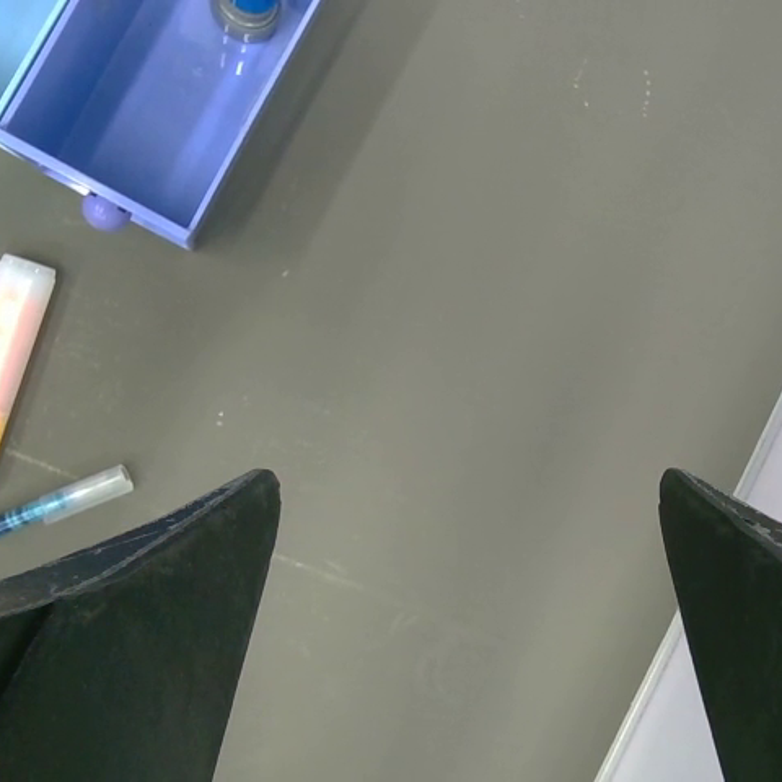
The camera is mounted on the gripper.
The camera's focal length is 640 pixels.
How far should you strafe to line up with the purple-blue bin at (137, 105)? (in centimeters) left: 16.5 cm
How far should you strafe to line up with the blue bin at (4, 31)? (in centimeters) left: 21.5 cm
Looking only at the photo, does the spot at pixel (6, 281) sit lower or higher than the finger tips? higher
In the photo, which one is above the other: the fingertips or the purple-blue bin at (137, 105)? the purple-blue bin at (137, 105)
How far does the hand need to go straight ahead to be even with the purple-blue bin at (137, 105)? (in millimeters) 229 mm
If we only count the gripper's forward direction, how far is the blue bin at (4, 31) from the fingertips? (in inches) 9.2 in
